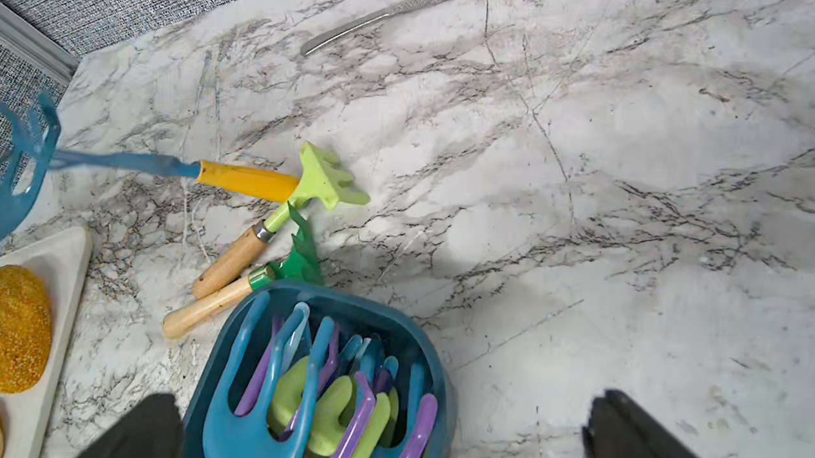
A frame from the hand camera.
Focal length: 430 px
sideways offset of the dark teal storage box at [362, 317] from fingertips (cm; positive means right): -1.5
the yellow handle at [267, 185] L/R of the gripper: left
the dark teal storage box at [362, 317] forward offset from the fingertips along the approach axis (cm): 14.4
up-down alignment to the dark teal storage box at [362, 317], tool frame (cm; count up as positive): -10.8
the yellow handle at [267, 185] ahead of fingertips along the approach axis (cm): 28.5
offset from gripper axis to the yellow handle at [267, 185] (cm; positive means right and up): -10.7, -9.5
